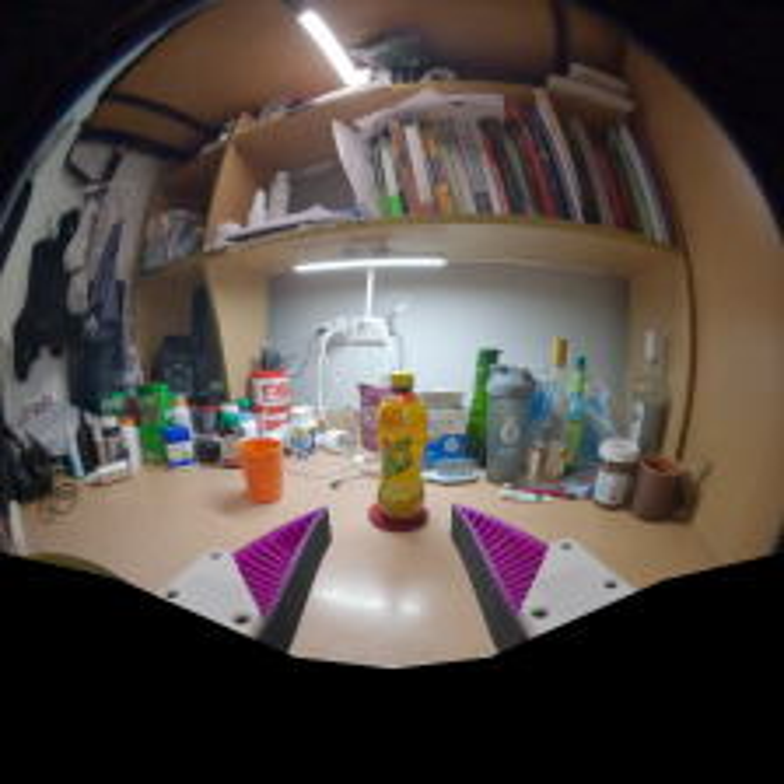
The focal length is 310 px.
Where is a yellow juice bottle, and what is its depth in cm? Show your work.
Pixel: (400, 414)
Opposite edges: (379, 446), (425, 446)
Apparent span = 425 - 379 = 46 px
True span ≈ 5.9 cm
Distance from the camera = focal length · true span / apparent span = 310 · 5.9 / 46 = 39.8 cm
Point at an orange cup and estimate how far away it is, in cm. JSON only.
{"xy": [264, 460], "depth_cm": 43.2}
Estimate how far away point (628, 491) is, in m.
0.40
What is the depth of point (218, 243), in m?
0.53
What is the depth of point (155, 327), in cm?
74.5
